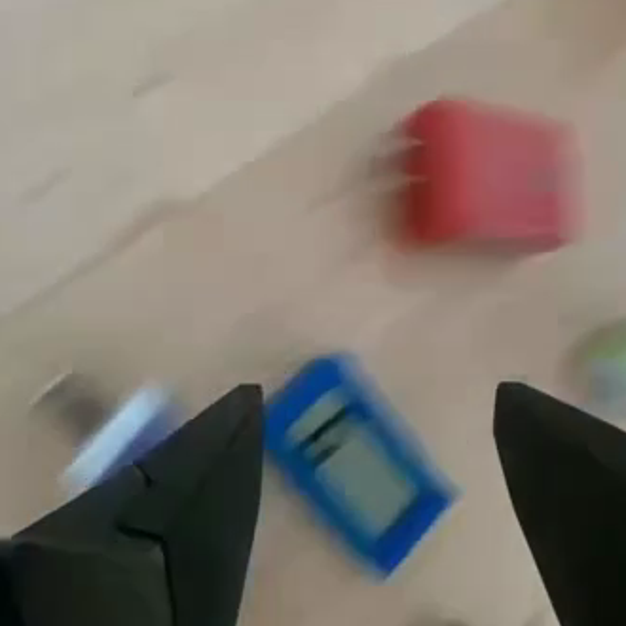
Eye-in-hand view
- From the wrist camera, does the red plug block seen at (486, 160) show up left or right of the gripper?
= right
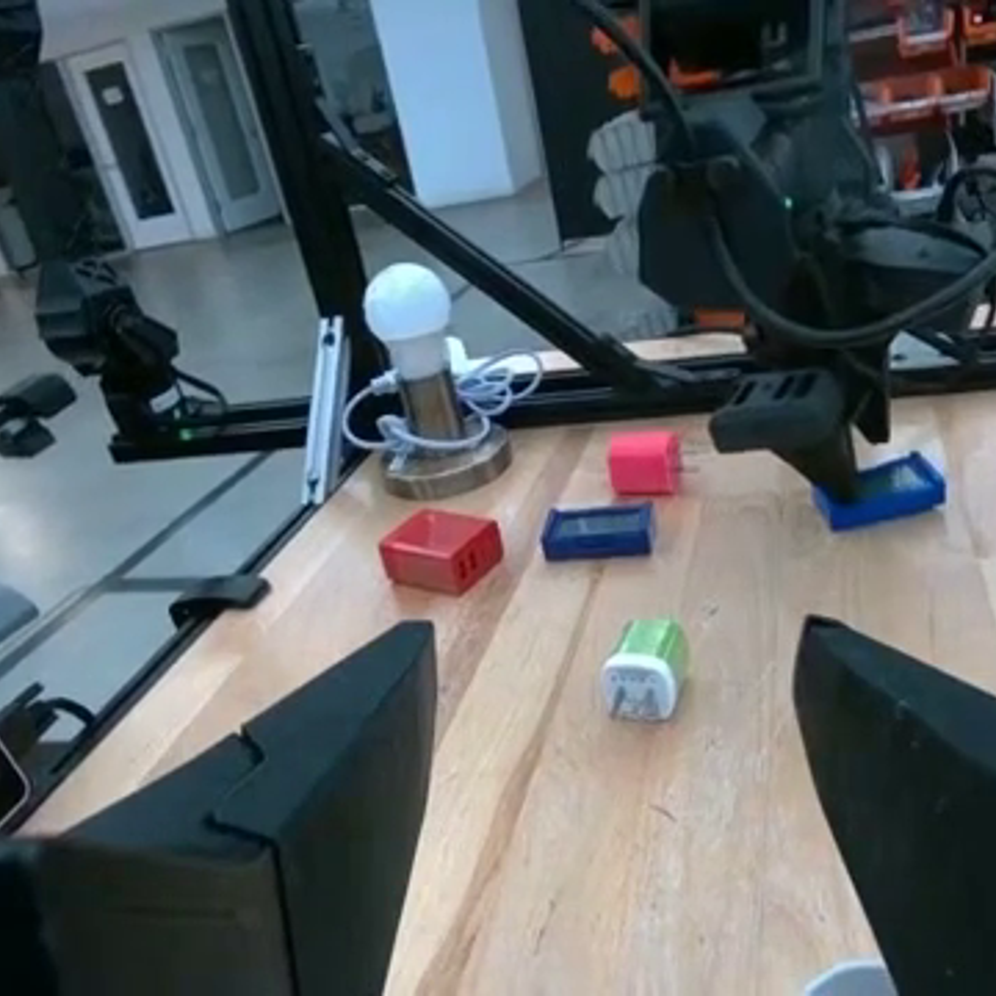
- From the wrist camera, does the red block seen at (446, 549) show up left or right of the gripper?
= left
